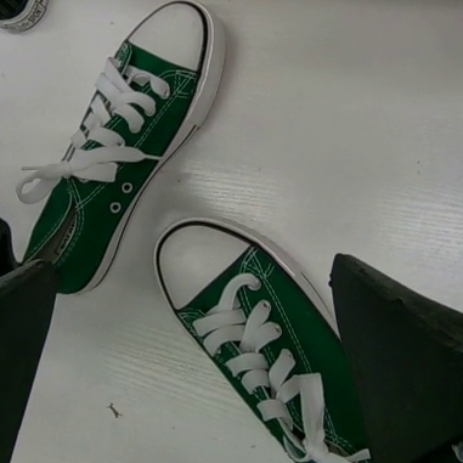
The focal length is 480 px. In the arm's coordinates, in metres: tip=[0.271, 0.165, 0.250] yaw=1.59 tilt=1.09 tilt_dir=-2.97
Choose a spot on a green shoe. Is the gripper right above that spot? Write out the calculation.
Green shoe: at (153, 99)
Where the gripper would land: (281, 286)
Offset right in the picture ≈ -0.089 m
Offset up in the picture ≈ 0.141 m
Picture right, in the arm's axes = (cos(yaw), sin(yaw)) = (cos(1.59), sin(1.59)) = (-0.019, 1.000)
Picture up, in the arm's axes = (-sin(yaw), cos(yaw)) = (-1.000, -0.019)
Move = offset right · picture right + offset up · picture up = -0.089 · (-0.019, 1.000) + 0.141 · (-1.000, -0.019) = (-0.139, -0.092) m
Goal = tip + move = (0.271, 0.165) + (-0.139, -0.092) = (0.132, 0.073) m
Distance to move = √((-0.139)² + (-0.092)²) = 0.167 m
Lined up (within 0.02 m)? 0.167 ≥ 0.02, so no
